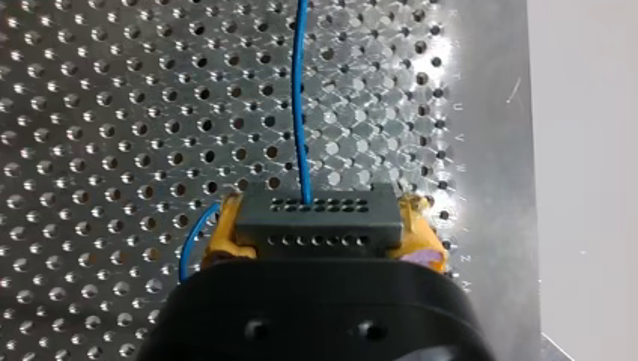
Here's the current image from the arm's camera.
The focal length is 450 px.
- Give me the depth of point (351, 232). Report lengths in centimeters. Roughly is fine.
- I'd say 12 centimeters.
- Please report the distance between the lens and the dark connector at pixel (315, 214). Report lengths in centimeters. Roughly is fine.
- Around 12 centimeters.
- distance from camera to point (506, 185) in centimeters? Roughly is fine.
- 30 centimeters, roughly.
